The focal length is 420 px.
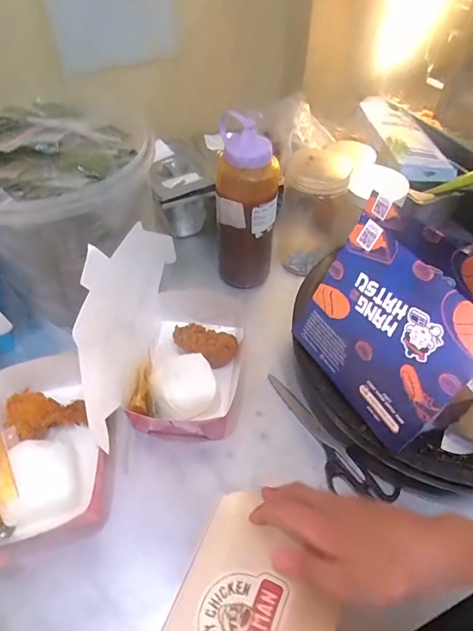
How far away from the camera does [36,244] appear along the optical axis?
464 mm

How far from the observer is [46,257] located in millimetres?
481

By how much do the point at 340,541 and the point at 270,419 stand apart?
0.22 meters

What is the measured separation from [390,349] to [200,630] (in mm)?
285

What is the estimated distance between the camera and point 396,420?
15.92 inches

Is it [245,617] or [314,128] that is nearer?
[245,617]

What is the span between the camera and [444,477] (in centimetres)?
41.1

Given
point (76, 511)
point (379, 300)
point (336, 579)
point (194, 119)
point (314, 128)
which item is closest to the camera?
point (336, 579)

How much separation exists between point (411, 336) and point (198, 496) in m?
0.28

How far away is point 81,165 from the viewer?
1.597ft

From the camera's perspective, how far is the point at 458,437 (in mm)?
455

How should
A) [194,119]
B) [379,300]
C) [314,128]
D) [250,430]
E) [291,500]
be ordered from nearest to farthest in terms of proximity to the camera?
[291,500]
[379,300]
[250,430]
[314,128]
[194,119]

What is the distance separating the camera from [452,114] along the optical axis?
0.84 metres

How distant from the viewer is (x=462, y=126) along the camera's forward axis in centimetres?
87.1

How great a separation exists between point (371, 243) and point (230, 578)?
322 millimetres

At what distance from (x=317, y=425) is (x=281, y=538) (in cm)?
19.4

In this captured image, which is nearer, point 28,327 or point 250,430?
point 250,430

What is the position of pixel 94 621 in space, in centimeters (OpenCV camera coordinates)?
(-13.1, 28.2, 39.0)

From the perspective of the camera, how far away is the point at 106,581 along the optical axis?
40.6 centimetres

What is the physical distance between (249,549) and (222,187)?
414 millimetres

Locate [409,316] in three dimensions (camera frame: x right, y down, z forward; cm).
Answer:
(15.7, 0.1, 38.5)

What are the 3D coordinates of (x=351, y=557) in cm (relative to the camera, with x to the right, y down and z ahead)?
(8.1, 17.0, 29.8)

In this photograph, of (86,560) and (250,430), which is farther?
(250,430)
